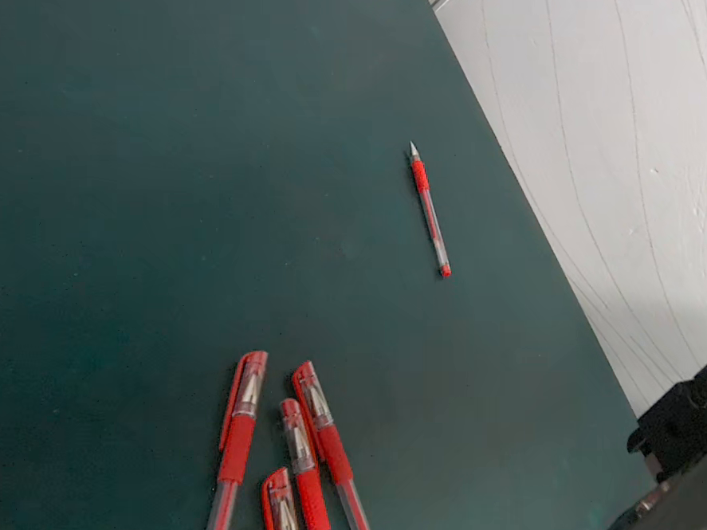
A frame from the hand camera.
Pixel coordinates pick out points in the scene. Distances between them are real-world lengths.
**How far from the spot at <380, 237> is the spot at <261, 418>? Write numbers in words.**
seven inches

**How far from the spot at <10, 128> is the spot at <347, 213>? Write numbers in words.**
seven inches

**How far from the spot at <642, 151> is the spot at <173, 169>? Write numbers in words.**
twenty-one inches

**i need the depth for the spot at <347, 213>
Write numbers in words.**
sixteen inches

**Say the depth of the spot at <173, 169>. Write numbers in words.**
thirteen inches

